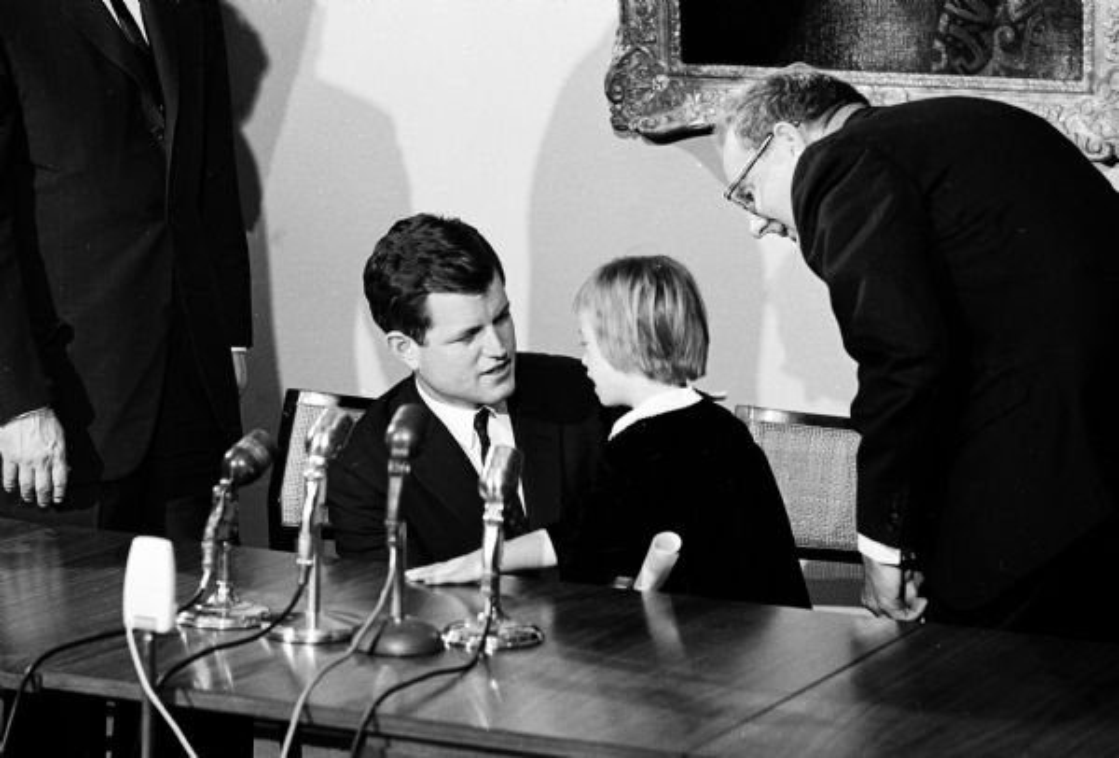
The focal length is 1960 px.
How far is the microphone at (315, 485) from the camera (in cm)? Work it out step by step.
Opposite edges: (345, 410), (306, 583)
True size parallel to the image plane ≈ 24.2 cm
Apparent size = √((345 - 306)² + (583 - 410)²) = 177 px
Depth = focal length × true size / apparent size = 1960 × 24.2 / 177 = 268.0 cm
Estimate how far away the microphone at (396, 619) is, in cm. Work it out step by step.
Opposite edges: (399, 406), (422, 656)
True size parallel to the image plane ≈ 33.6 cm
Apparent size = √((422 - 399)² + (656 - 406)²) = 251 px
Depth = focal length × true size / apparent size = 1960 × 33.6 / 251 = 262.4 cm
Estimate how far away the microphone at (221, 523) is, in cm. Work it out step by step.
Opposite edges: (245, 434), (243, 630)
True size parallel to the image plane ≈ 27.6 cm
Apparent size = √((245 - 243)² + (630 - 434)²) = 196 px
Depth = focal length × true size / apparent size = 1960 × 27.6 / 196 = 276.0 cm
